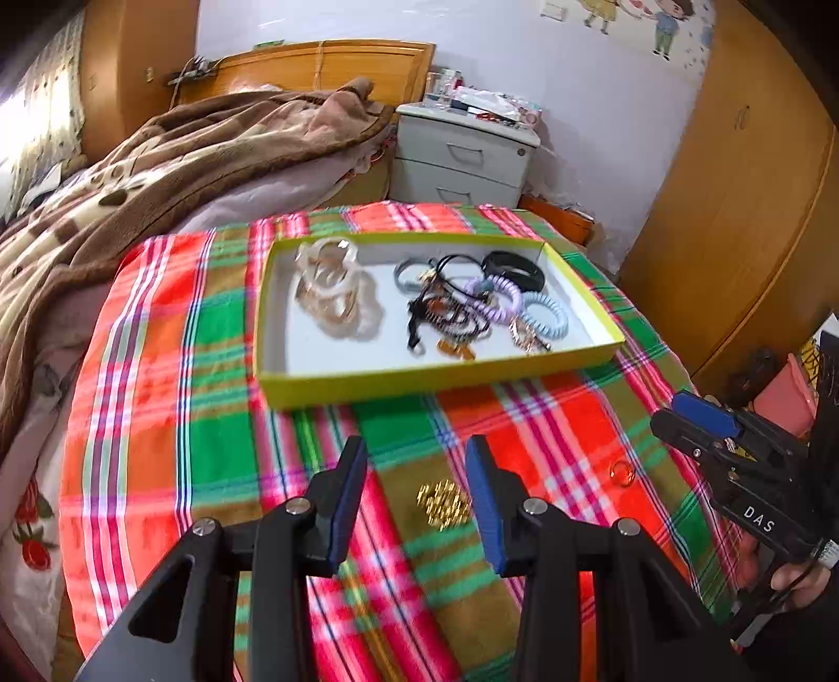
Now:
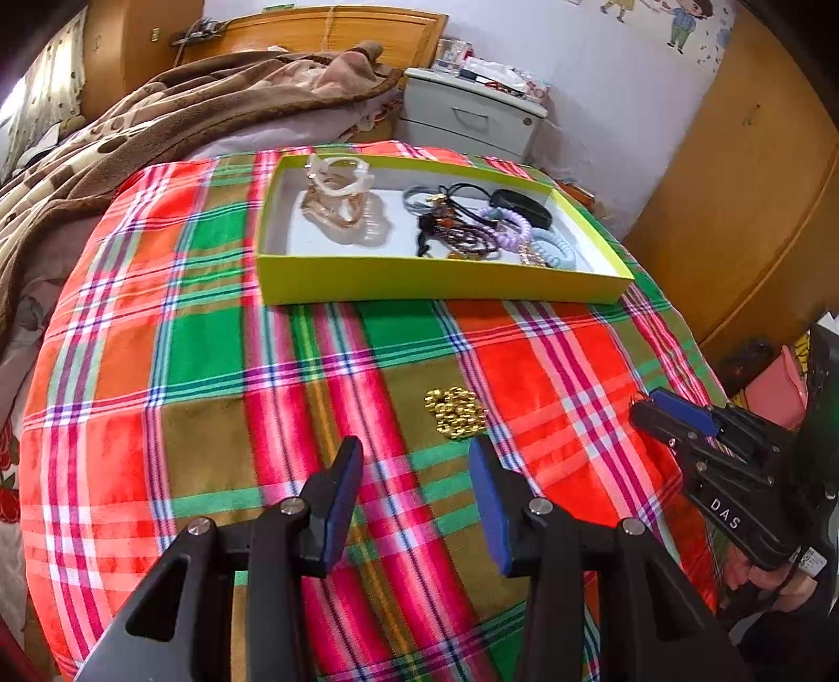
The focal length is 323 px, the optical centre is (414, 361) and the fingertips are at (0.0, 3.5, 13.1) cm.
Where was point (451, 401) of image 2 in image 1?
[440, 494]
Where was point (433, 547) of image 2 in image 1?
[425, 618]
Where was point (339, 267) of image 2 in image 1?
[334, 381]
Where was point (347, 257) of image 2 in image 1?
[341, 374]
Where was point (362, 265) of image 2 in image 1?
[356, 378]
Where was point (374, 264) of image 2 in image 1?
[366, 377]
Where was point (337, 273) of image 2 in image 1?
[333, 383]
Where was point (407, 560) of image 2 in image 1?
[403, 628]
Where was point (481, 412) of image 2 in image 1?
[466, 504]
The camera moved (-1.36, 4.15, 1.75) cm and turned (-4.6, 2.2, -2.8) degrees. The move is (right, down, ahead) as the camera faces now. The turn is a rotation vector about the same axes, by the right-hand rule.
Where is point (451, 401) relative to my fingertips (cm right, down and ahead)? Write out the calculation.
In image 1: (440, 494)
Lens distortion: too large to triangulate
Depth by eye ≈ 15.5 cm
Right of the camera = (x − centre x) × depth / focal length = (451 − 414) × 15.5 / 323 = 1.8 cm
Down from the camera = (y − centre y) × depth / focal length = (401 − 361) × 15.5 / 323 = 1.9 cm
Offset = (right, down, depth) − fingertips = (1.8, 1.9, 15.5) − (0.0, 3.5, 13.1) = (1.8, -1.6, 2.4) cm
Would closing now pinch that exact spot? no
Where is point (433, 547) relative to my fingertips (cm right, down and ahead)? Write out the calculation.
In image 1: (425, 618)
Lens distortion: too large to triangulate
Depth by eye ≈ 11.5 cm
Right of the camera ≈ 0.8 cm
Down from the camera ≈ 7.5 cm
Offset = (right, down, depth) − fingertips = (0.8, 7.5, 11.5) − (0.0, 3.5, 13.1) = (0.8, 4.0, -1.6) cm
Would closing now pinch that exact spot? no
